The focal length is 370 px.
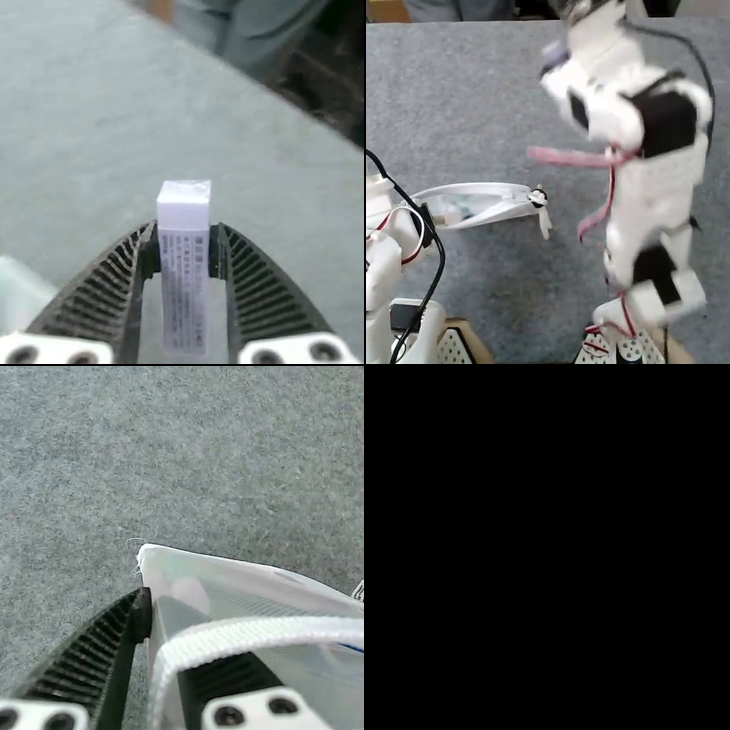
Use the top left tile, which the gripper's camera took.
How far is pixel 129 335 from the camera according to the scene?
0.092 meters

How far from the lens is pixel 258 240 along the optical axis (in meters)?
0.393

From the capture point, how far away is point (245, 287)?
0.101 metres

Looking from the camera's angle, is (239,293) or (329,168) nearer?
(239,293)

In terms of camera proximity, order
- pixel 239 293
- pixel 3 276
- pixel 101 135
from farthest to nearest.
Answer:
pixel 101 135
pixel 3 276
pixel 239 293

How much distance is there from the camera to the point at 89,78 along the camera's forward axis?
44.2 centimetres

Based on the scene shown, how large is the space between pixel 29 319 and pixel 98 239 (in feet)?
0.295

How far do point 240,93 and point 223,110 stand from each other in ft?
0.119

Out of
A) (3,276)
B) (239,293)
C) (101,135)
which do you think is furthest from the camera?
(101,135)

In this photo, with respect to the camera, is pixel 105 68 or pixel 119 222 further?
pixel 105 68

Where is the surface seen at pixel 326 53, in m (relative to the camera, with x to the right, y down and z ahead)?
(0.587, -0.525, 1.455)

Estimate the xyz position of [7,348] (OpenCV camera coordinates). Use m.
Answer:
(-0.034, 0.033, 0.075)

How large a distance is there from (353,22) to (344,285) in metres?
1.402

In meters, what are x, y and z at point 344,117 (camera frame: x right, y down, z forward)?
(0.610, -0.243, 1.345)

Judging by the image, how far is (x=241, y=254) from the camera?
11.4 centimetres

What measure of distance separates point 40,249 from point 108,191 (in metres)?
0.084

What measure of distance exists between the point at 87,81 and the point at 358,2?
53.65 inches

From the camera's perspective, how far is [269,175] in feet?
1.394

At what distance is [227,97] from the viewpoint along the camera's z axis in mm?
458

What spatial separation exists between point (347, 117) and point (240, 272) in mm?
1405

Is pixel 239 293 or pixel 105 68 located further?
pixel 105 68

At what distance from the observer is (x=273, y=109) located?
0.461 meters

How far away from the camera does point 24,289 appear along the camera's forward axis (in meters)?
0.345
